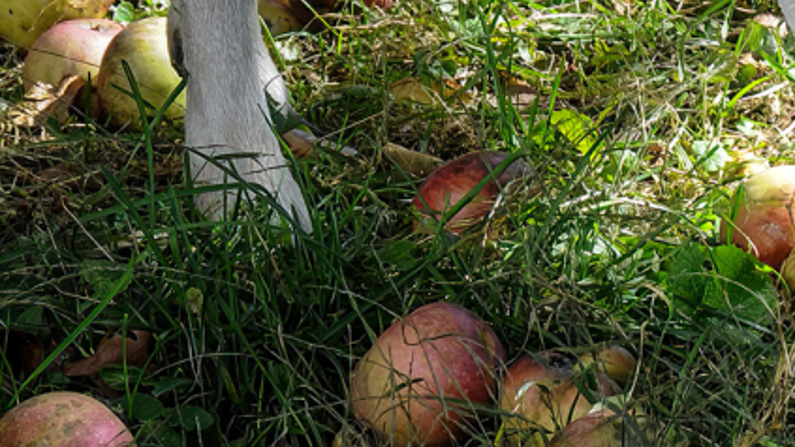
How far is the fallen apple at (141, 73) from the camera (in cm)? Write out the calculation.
Edges: (148, 18), (174, 120)
True span: about 24.0 cm
Span in the image = sqrt((174 - 148)^2 + (120 - 18)^2) = 105 px
Focal length: about 1640 px
Distance = focal length * true span / span in the image = 1640 * 24.0 / 105 = 374.9 cm
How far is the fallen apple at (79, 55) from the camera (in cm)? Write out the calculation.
Edges: (24, 84), (124, 26)
True span: about 26.9 cm
Span in the image = sqrt((124 - 24)^2 + (84 - 26)^2) = 116 px
Distance = focal length * true span / span in the image = 1640 * 26.9 / 116 = 380.3 cm
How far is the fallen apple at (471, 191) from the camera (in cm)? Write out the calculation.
Edges: (423, 228), (503, 151)
True span: about 23.0 cm
Span in the image = sqrt((503 - 423)^2 + (228 - 151)^2) = 111 px
Distance = focal length * true span / span in the image = 1640 * 23.0 / 111 = 339.8 cm
